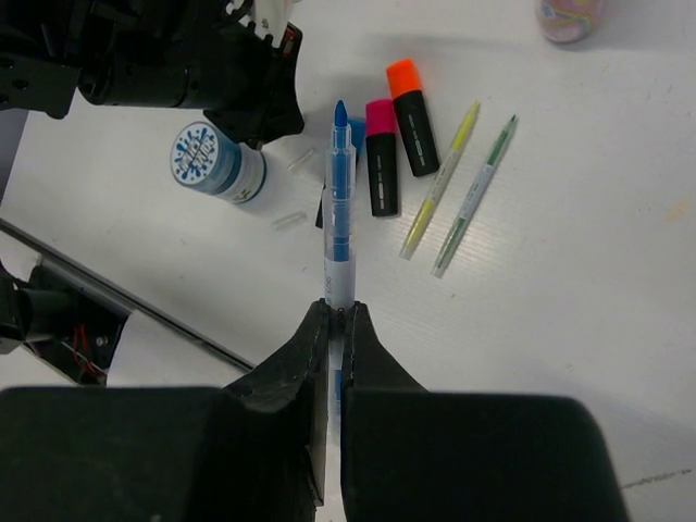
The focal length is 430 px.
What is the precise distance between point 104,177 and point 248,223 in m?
0.253

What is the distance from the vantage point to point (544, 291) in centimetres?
32.7

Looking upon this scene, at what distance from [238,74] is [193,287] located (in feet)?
0.839

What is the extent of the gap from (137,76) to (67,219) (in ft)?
1.422

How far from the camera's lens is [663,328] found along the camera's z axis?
29.3 cm

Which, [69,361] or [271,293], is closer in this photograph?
[271,293]

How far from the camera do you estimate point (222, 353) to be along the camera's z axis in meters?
0.446

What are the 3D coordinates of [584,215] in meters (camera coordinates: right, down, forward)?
(0.172, -0.032, 0.321)

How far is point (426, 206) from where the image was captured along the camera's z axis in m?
0.367

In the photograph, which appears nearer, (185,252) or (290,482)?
(290,482)

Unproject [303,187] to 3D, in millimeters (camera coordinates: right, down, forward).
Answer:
(-54, -71, 428)

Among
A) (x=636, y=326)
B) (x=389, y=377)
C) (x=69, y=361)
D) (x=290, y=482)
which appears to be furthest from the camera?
(x=69, y=361)

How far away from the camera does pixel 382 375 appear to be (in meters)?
0.084

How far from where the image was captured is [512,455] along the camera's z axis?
3.1 cm

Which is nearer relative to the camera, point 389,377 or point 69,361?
point 389,377

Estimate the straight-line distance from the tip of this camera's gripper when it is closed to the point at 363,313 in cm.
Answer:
1.9

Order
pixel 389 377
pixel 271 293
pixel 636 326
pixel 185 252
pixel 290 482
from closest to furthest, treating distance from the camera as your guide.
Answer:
pixel 290 482 < pixel 389 377 < pixel 636 326 < pixel 271 293 < pixel 185 252

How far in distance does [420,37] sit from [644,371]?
33.2 cm

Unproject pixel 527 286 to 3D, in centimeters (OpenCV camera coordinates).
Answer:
(13.3, 2.2, 33.3)

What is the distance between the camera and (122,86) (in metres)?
0.245

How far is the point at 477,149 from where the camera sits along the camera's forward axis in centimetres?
36.0

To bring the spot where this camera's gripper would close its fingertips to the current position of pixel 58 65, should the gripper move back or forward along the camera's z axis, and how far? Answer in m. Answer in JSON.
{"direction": "forward", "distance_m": 0.064}

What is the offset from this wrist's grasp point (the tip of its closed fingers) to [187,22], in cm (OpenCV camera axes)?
(-9.1, -15.4, 9.2)

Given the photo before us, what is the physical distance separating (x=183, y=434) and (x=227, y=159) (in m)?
0.395

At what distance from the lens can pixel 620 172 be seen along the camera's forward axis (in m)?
0.314

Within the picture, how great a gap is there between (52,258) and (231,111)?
16.51 inches

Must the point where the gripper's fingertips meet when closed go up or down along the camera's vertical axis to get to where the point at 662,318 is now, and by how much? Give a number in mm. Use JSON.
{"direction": "down", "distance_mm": 23}
